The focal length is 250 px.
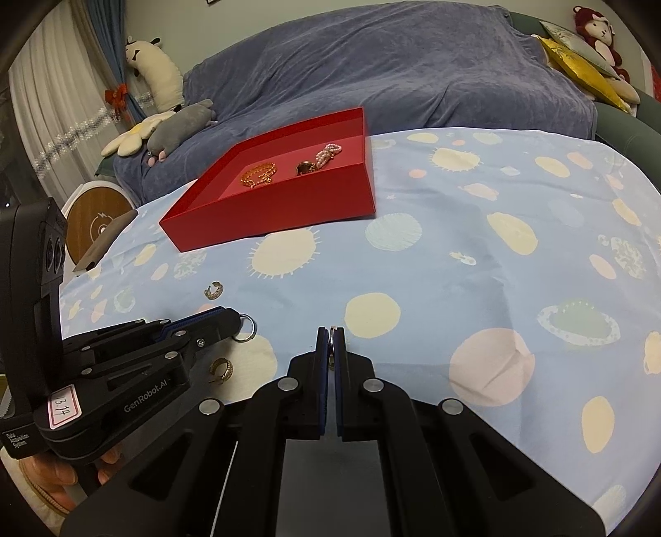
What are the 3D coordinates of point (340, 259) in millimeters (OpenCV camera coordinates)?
(7, -7, 196)

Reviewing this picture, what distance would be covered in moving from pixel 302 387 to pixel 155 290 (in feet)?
0.819

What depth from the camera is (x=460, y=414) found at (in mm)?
61

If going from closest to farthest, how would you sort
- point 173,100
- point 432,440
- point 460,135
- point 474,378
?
point 432,440 < point 474,378 < point 460,135 < point 173,100

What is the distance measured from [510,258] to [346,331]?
0.127 m

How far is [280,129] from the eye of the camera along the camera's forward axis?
383 millimetres

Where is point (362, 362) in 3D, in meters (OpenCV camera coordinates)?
(0.013, 0.038, 0.097)

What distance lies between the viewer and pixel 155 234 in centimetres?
34.8

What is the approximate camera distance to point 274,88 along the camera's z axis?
1.011 metres

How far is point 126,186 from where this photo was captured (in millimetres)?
970

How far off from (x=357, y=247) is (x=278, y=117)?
805 millimetres

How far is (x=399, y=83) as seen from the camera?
2.279ft

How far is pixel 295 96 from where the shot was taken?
962 millimetres

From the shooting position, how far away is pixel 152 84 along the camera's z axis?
1169 mm

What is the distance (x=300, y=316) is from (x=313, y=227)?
0.095 metres

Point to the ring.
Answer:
(244, 327)

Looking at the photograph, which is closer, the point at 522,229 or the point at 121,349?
the point at 121,349

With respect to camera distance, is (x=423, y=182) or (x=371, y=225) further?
(x=423, y=182)
